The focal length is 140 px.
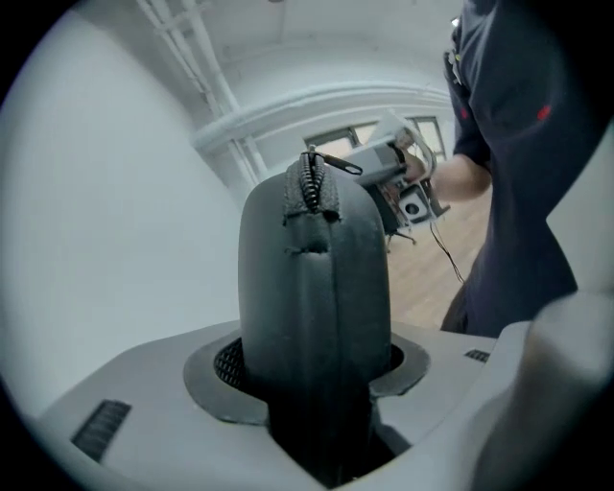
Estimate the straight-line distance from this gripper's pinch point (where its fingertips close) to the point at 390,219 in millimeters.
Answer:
156

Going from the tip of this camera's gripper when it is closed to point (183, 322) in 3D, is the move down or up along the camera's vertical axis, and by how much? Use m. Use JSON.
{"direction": "down", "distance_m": 0.231}

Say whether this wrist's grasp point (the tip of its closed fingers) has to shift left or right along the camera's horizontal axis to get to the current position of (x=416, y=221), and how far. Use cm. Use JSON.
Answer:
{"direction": "right", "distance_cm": 13.9}

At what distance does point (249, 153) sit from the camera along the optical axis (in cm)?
147.2

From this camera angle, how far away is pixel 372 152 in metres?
0.118

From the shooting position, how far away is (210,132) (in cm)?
102.8

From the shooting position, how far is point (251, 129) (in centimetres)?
129.6

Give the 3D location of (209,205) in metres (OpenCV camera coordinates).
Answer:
(-0.807, -0.326, 1.026)

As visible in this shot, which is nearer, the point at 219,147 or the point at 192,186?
the point at 192,186

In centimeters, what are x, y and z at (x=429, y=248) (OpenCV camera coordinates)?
(160.8, 4.5, 160.1)

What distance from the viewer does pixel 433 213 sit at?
0.150 meters

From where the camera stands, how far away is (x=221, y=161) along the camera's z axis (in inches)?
60.04

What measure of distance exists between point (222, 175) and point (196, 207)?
1.056 metres

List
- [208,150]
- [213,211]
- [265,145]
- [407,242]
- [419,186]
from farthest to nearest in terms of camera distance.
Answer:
[407,242], [265,145], [208,150], [213,211], [419,186]

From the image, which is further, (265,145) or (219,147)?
(265,145)

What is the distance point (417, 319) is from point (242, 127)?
96.90 inches

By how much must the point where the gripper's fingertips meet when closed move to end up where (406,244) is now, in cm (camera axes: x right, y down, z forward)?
(144.4, -7.5, 180.3)

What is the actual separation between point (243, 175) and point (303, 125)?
1.104 meters

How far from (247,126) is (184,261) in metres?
1.492

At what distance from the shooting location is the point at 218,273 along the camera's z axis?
77.5 centimetres

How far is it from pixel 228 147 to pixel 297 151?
0.873 m

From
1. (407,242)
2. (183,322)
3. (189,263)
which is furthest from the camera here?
(407,242)

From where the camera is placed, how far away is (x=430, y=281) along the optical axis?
120.6 cm

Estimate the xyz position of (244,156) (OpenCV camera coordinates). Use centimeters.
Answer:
(-74.3, -102.8, 143.9)

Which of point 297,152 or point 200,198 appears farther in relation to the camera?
point 297,152

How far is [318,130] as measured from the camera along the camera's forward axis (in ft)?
5.734

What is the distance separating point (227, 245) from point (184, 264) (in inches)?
21.24
